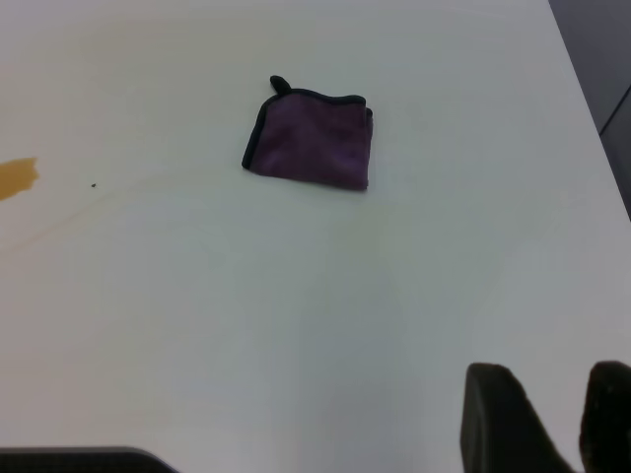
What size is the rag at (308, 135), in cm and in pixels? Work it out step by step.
Real size ≈ 11.9 cm
Edge pixels: (255, 122), (370, 150)
Size in pixels = √((370 − 255)² + (150 − 122)²) = 118 px
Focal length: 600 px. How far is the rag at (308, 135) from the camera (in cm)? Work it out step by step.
Distance from the camera = focal length × real size / size in pixels = 600 × 11.9 / 118 = 60.5 cm
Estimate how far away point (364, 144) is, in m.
0.60
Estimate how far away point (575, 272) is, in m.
0.55
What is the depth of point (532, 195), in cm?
59.7
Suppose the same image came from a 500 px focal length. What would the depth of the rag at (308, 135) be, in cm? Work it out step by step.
Distance from the camera = focal length × real size / size in pixels = 500 × 11.9 / 118 = 50.4 cm
